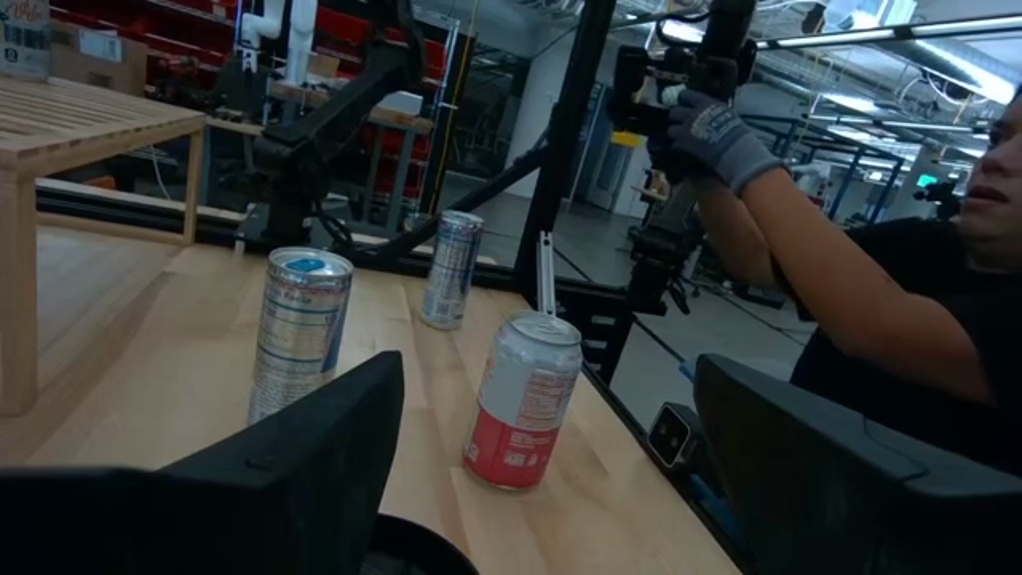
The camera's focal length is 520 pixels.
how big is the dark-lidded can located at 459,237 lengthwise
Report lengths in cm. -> It's 14.2 cm long.
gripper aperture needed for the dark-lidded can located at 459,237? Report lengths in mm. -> Looks like 47 mm.
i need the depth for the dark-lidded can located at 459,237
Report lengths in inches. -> 23.6 in.
